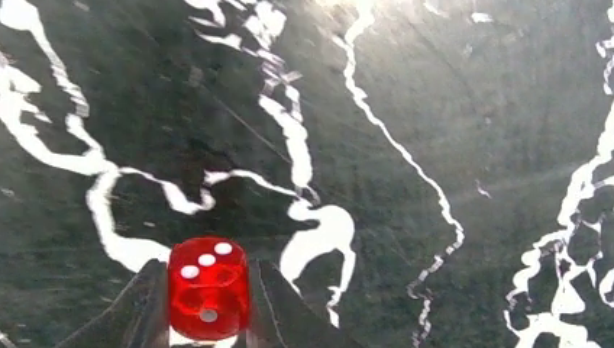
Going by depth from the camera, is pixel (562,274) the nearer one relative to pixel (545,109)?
No
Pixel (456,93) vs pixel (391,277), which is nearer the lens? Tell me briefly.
Of pixel (456,93) and pixel (391,277), the one in front from the camera's view is pixel (456,93).
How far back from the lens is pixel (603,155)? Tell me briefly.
Pixel (603,155) appears at a camera distance of 16.8 cm.
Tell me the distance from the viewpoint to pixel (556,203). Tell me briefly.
Pixel (556,203) appears at a camera distance of 17.3 cm.
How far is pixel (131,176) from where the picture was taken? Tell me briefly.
From the viewpoint of this photo, pixel (131,176) is 15.2 cm away.
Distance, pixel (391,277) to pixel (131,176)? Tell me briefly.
Measured point to point, pixel (391,277) and pixel (131,176) are 7.7 cm apart.
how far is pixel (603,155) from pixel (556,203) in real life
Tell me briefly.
The estimated distance from pixel (603,155) to pixel (556,203) is 1.6 cm.
